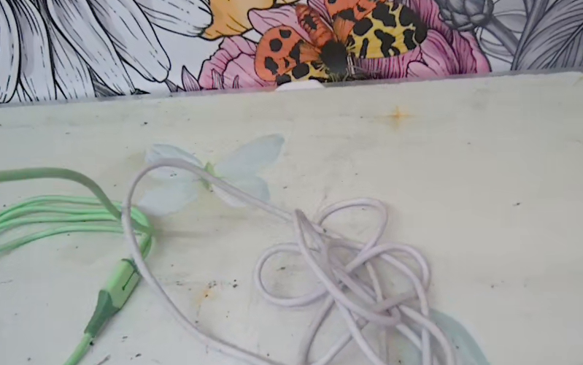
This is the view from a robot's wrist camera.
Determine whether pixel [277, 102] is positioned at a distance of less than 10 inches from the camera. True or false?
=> false
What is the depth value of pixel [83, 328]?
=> 10.0 inches
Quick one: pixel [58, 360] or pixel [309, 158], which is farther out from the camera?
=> pixel [309, 158]
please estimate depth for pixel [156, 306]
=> 10.2 inches
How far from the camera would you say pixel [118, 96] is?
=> 19.7 inches
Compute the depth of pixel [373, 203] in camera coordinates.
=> 11.7 inches
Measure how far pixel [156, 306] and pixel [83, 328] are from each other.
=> 1.5 inches
